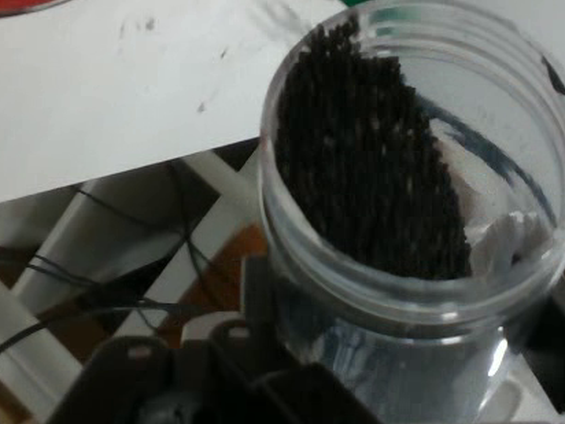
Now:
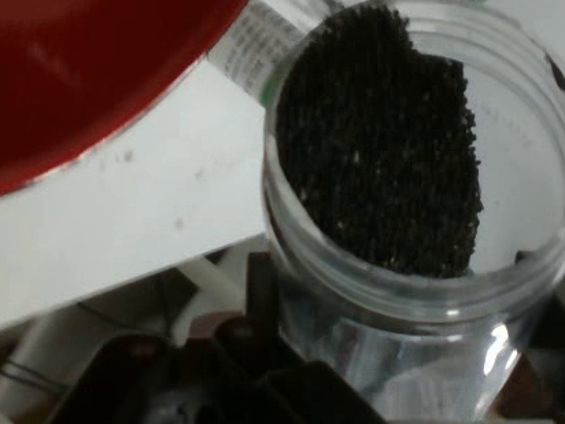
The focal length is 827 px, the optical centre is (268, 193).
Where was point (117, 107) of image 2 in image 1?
out of view
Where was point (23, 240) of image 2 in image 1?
[39, 106]
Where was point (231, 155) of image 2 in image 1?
[255, 38]
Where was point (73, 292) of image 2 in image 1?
[90, 171]
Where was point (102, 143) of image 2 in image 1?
out of view
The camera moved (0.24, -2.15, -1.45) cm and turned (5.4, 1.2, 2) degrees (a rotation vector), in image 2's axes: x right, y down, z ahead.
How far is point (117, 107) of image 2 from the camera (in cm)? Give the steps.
In image 1: out of view, so can't triangulate
Estimated depth ≈ 23.6 cm
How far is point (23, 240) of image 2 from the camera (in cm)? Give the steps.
In image 1: (39, 106)
Lens distortion: small
Without the rotation = (39, 106) rotated by (-5.4, -1.2, -2) degrees = (20, 192)
Parallax in y = 192 − 240 = -48 px
Pixels from centre = 192 − 193 = -1 px
Depth = (focal length × move down − pixels from centre × move ahead) / parallax = (827 × (-2.15) − (-1) × (-1.45)) / (-48) = (-1778.05 − 1.45) / (-48) = -1779.5 / (-48) = 37.1 cm
